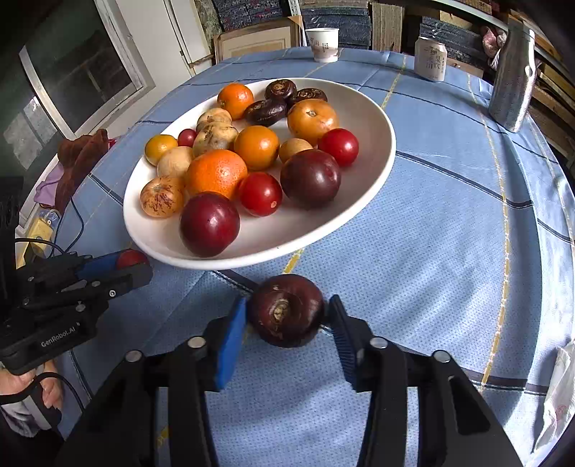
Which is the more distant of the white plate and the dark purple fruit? the white plate
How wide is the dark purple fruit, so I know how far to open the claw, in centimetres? 3.9 centimeters
